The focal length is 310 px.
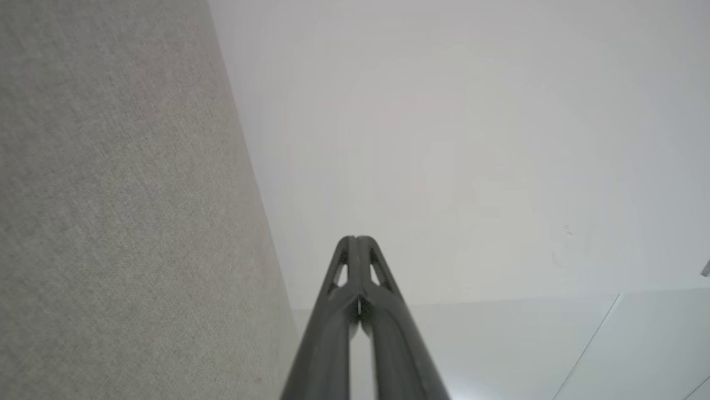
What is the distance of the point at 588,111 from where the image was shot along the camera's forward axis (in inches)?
18.95

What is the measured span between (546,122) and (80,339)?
1.979ft

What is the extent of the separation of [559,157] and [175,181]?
57.5 centimetres

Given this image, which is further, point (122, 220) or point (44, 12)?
point (122, 220)

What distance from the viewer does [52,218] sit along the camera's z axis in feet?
0.463

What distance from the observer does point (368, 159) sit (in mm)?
561

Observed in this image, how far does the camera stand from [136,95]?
196 millimetres

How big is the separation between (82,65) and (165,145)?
71 mm

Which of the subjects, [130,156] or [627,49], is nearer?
[130,156]

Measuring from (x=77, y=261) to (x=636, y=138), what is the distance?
0.712m

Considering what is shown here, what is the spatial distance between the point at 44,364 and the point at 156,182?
11.5 cm

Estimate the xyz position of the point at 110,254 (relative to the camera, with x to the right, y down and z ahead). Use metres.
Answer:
(-0.137, 0.031, 0.172)

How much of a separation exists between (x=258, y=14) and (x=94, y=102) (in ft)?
1.218

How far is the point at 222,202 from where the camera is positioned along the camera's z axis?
0.992 feet

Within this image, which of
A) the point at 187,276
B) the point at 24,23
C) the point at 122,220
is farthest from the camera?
the point at 187,276

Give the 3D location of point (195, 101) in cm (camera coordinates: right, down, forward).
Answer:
(-13.7, -8.5, 26.6)

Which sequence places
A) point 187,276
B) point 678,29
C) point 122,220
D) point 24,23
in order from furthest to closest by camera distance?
point 678,29 > point 187,276 > point 122,220 > point 24,23

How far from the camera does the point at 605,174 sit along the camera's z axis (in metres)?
0.536

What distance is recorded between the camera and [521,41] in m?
0.440

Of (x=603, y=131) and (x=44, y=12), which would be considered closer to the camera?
(x=44, y=12)

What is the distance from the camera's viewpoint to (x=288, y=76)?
0.500m

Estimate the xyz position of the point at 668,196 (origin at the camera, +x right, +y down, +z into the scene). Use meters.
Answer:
(0.586, -0.006, 0.550)

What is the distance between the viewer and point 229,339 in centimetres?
29.8
